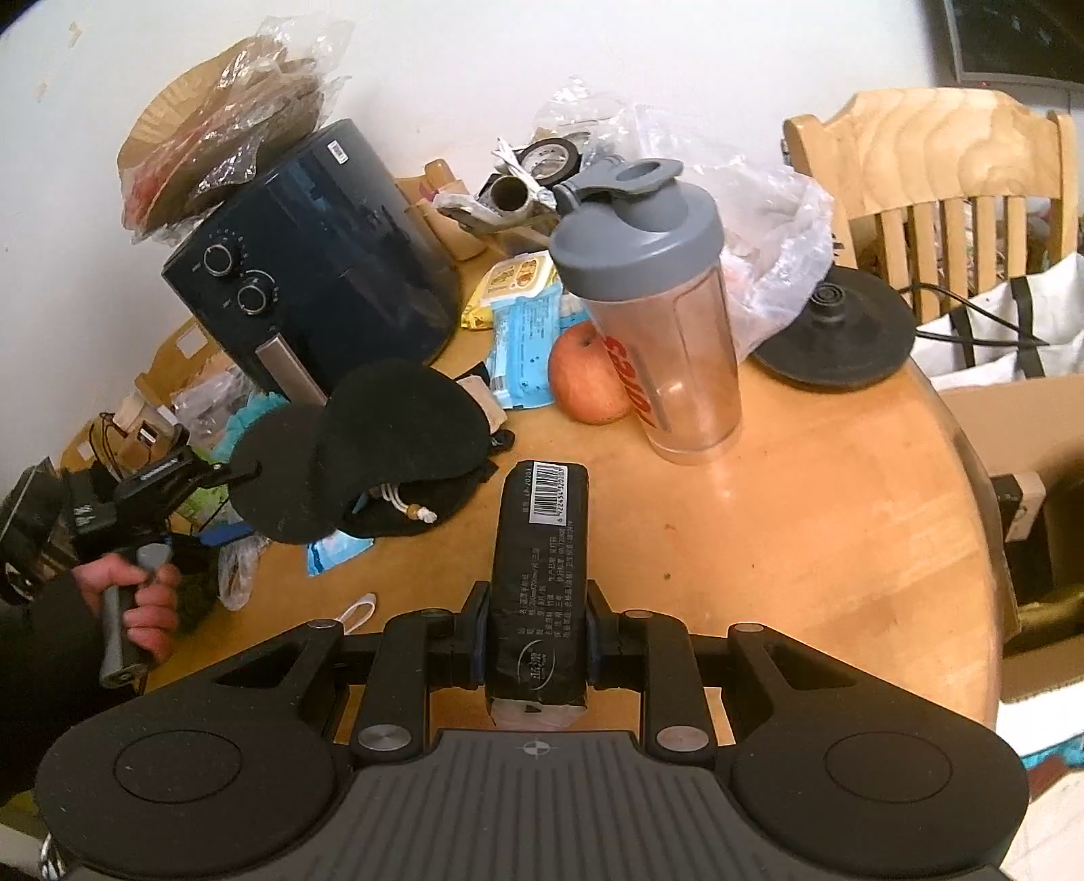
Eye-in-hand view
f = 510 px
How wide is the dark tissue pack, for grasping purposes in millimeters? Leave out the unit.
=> 23
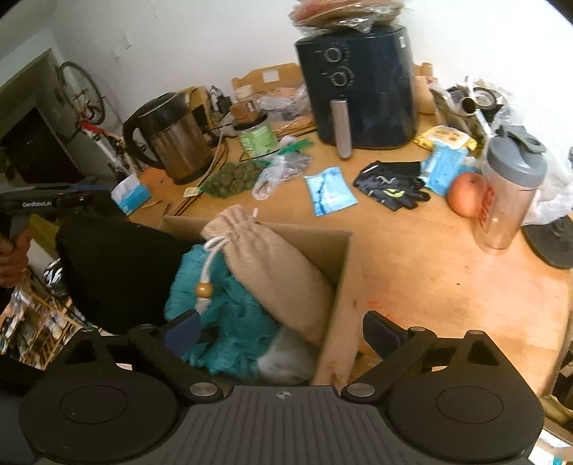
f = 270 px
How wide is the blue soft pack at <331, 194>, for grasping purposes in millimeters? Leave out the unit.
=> 71
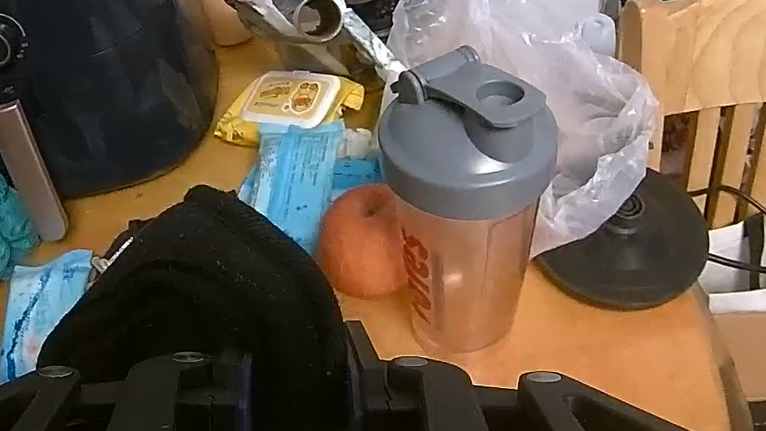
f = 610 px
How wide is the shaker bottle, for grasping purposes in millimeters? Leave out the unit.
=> 75
